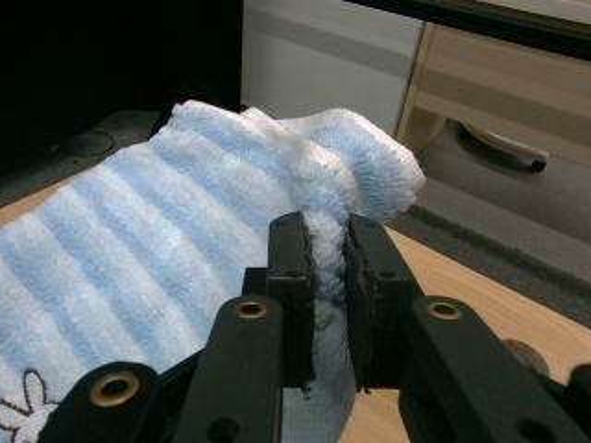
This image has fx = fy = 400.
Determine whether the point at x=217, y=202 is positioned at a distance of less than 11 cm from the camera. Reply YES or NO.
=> NO
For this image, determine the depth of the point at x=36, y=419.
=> Approximately 10.1 cm
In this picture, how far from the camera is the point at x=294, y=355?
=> Approximately 7.9 cm
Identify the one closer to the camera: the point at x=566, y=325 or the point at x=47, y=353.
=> The point at x=47, y=353
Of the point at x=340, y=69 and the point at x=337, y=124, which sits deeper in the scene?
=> The point at x=340, y=69
